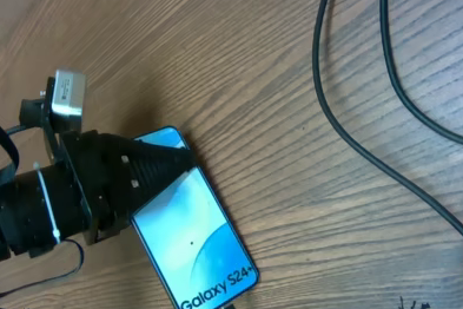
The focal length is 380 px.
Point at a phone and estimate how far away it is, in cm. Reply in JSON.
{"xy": [203, 262], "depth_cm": 31.8}
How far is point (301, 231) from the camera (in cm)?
30.3
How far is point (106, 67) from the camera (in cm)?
43.2
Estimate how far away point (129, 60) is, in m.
0.409
